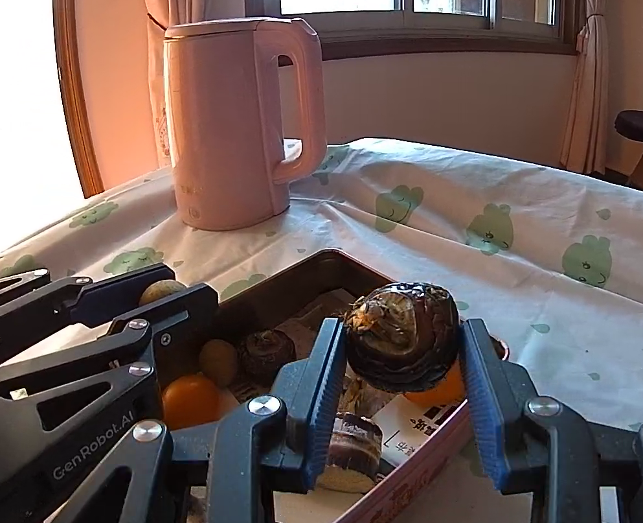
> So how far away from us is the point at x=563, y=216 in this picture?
29.4 centimetres.
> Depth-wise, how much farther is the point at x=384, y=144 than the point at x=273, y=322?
16.1 centimetres.
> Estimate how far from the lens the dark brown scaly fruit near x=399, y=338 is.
11.0 centimetres.
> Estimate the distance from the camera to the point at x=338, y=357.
11.0 centimetres.
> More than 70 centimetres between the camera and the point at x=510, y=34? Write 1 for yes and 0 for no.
1
